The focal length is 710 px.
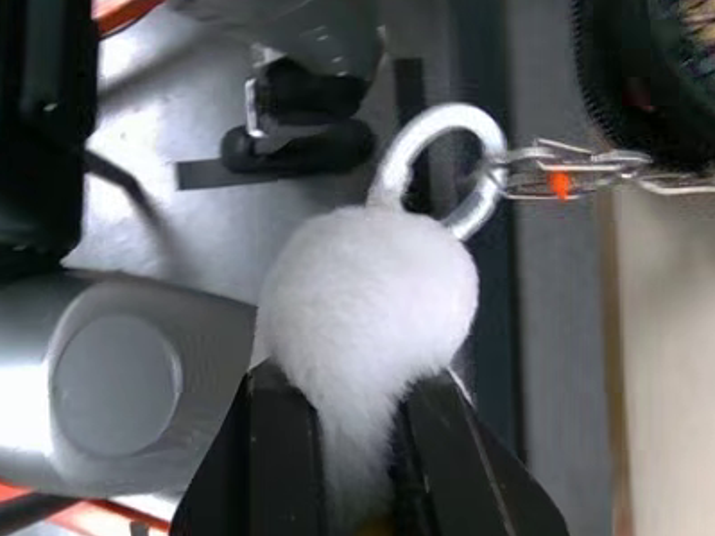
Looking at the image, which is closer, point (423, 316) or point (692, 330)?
point (423, 316)

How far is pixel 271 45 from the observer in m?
0.51

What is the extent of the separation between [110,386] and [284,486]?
21.8cm

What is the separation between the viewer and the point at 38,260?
290mm

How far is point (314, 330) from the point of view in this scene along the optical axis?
0.08m

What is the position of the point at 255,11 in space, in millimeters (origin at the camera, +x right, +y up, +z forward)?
(-61, 153, 427)

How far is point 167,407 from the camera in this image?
0.896 feet

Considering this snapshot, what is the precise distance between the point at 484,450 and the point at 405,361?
0.044 feet

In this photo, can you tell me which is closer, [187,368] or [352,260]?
[352,260]

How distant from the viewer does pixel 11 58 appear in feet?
0.80

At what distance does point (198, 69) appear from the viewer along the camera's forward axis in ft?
2.94

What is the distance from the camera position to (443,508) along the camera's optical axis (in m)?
0.07

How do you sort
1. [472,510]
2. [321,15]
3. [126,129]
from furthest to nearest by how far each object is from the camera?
[126,129]
[321,15]
[472,510]

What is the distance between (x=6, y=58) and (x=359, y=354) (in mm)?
222

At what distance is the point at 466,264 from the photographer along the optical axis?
0.09m

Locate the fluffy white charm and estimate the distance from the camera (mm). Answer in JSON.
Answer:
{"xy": [370, 318], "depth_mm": 82}

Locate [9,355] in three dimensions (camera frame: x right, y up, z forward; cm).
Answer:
(-13.1, -3.3, 25.4)
